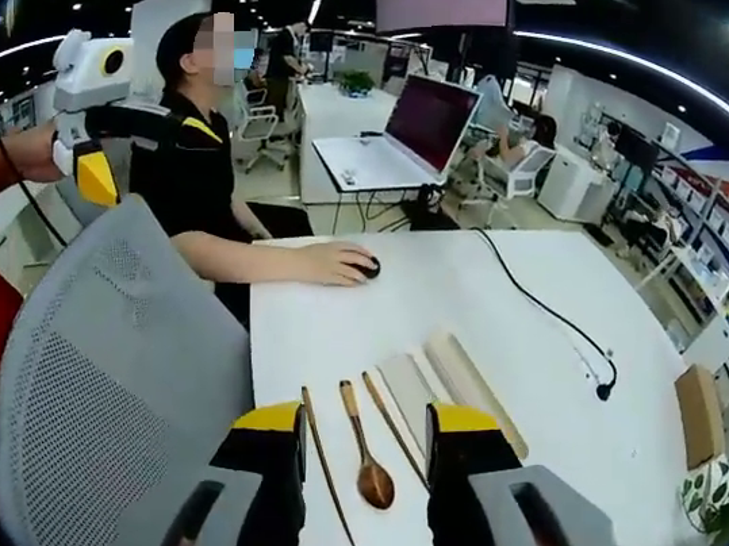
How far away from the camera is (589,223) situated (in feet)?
10.607

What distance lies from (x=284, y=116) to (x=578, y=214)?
414.7cm

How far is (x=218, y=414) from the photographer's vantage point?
0.294 m

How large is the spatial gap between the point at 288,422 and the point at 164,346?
9.67 inches

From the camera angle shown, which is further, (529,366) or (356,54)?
(356,54)

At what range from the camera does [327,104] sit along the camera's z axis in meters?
2.110

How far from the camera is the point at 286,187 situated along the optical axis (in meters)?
2.418

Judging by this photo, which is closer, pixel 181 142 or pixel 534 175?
pixel 181 142

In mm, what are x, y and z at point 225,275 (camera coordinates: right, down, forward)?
(-253, 3, 478)

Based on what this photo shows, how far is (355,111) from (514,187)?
4.676ft

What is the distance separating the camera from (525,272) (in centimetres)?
63.7

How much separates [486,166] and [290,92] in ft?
9.076

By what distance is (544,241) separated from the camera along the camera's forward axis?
784mm

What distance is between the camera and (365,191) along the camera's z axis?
59.9 centimetres

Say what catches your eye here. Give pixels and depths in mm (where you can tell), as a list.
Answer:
- tray [407, 383]: 385 mm
- black cable [574, 326]
- mouse [367, 270]: 520 mm
- laptop [406, 131]: 760 mm
- spoon [368, 460]: 292 mm

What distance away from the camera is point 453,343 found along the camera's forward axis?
0.436m

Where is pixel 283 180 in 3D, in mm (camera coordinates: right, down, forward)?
(-759, -876, 2527)

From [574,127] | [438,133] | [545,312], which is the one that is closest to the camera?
[545,312]
